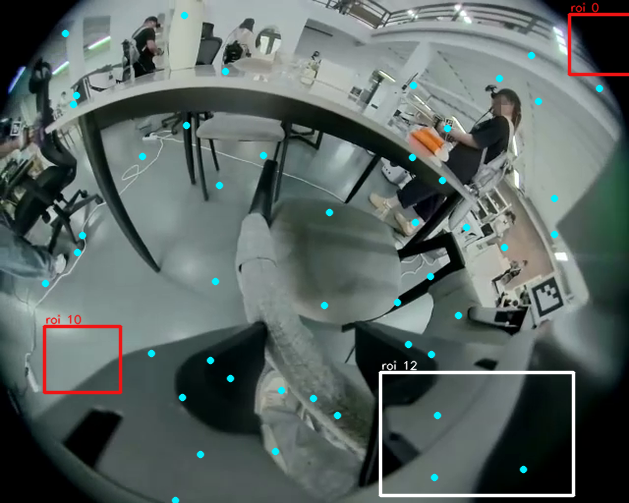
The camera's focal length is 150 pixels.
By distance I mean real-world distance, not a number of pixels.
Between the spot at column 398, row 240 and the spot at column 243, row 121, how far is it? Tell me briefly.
Approximately 59.0in.
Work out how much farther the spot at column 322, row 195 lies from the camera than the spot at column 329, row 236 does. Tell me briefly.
32.4in farther.
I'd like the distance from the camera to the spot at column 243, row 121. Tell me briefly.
Looks like 23.8in.
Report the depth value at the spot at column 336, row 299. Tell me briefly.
Close to 13.0in.
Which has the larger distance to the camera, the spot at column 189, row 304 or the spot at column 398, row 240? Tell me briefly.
The spot at column 398, row 240, I'd say.
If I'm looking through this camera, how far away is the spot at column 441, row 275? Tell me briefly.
12.9in.
